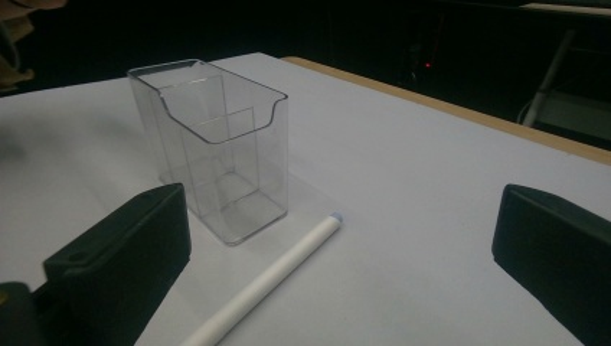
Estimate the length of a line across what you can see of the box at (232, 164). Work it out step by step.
Actual size ≈ 15.6 cm
Edge pixels: (199, 61), (254, 233)
Apparent size = √((254 − 199)² + (233 − 61)²) = 181 px
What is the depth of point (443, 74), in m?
1.973
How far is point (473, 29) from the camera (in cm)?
172.8
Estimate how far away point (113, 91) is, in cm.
48.3
